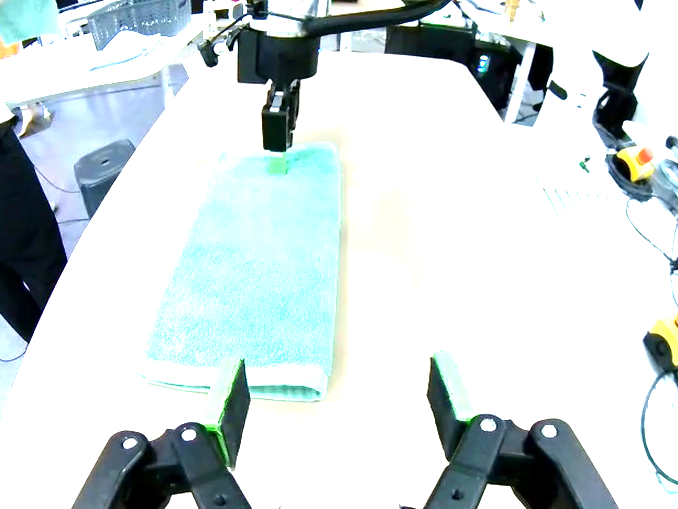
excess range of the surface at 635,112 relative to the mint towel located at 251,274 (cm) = 215.3
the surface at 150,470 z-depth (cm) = 8.9
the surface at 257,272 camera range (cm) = 39.1
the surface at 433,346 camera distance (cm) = 34.1
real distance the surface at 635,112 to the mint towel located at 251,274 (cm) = 356.8
